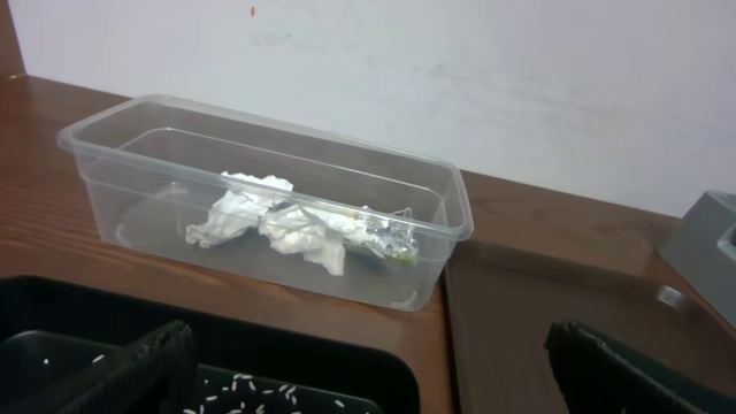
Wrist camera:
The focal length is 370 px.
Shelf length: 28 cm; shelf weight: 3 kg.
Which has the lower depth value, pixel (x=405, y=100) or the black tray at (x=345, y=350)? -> The black tray at (x=345, y=350)
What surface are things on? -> A brown wooden table.
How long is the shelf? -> The shelf is 28 cm long.
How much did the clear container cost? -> Can't tell from the photo.
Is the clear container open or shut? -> The clear container is open.
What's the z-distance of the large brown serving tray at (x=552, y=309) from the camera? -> 0.376 m
